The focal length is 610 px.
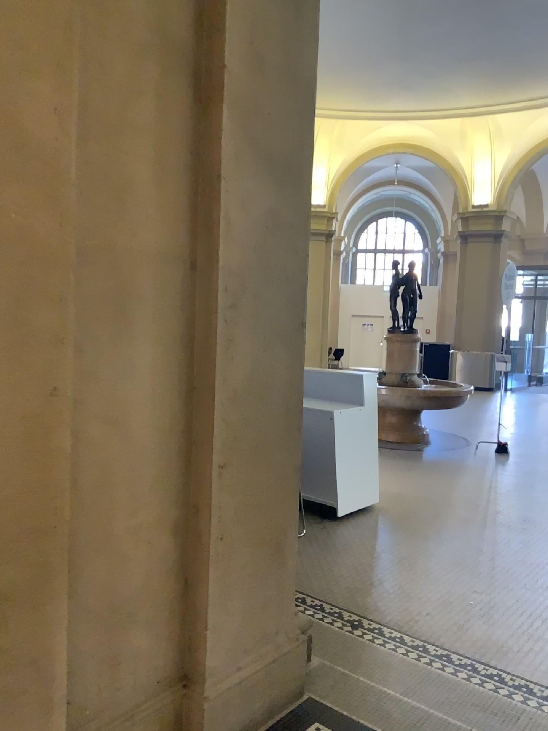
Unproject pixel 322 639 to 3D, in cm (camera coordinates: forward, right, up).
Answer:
(301, 25, -140)

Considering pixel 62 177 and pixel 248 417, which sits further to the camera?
pixel 248 417

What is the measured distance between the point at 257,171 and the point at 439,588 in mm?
2732

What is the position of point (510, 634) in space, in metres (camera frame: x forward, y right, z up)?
(3.15, 1.23, -1.43)

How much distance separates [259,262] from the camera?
7.53 feet

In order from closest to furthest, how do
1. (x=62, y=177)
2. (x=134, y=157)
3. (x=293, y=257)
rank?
(x=62, y=177)
(x=134, y=157)
(x=293, y=257)

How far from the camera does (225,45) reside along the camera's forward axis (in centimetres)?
208

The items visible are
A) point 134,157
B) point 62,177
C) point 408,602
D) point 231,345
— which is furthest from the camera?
point 408,602

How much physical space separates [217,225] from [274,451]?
36.0 inches

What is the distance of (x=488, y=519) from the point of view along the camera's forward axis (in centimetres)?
494

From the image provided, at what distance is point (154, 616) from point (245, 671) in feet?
1.59

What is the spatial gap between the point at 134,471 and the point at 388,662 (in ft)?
5.49

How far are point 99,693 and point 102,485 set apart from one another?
26.5 inches

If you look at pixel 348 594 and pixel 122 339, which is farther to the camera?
pixel 348 594

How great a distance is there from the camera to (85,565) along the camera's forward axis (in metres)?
1.88

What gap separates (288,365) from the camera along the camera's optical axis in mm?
2467

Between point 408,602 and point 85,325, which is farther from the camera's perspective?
point 408,602

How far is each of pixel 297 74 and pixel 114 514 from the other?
1.76m

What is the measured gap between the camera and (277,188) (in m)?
2.32

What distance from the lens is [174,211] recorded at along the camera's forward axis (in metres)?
2.06

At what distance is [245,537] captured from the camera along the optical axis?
7.62 ft

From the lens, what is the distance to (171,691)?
7.07 ft

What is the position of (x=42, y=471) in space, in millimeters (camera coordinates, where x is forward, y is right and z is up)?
(1633, -618, -305)
